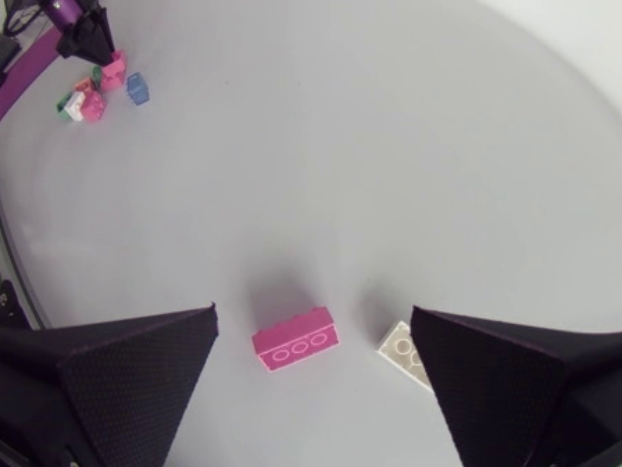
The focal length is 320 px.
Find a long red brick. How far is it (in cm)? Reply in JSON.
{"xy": [292, 341], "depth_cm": 22.3}
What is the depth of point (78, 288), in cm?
26.4
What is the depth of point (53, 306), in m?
0.255
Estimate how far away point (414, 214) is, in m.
0.295
